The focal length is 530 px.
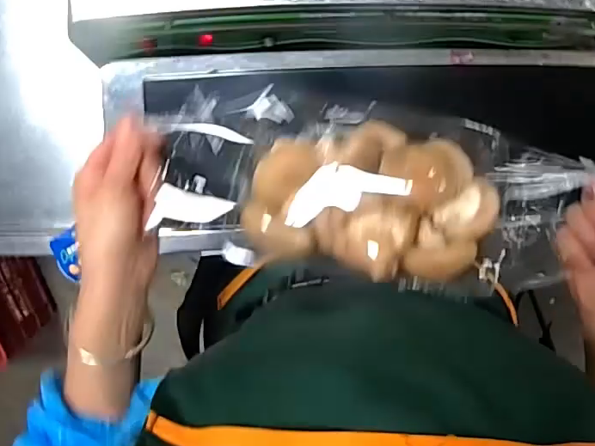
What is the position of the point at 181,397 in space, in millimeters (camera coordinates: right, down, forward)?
(-59, 87, 250)

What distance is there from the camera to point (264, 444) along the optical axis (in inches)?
8.34

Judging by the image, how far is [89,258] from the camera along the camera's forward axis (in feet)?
1.080

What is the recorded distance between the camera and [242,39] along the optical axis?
0.383 metres

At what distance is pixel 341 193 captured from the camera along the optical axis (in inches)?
12.65

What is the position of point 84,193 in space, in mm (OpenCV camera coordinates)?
(-144, -16, 336)

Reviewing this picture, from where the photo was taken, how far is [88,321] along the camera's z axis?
0.337m

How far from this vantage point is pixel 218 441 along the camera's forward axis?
0.216 metres

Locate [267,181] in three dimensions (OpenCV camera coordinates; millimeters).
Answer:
(-19, -26, 338)

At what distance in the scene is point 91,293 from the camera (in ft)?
1.092

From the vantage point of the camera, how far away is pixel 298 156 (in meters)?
0.333

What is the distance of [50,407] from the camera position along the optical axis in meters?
0.337
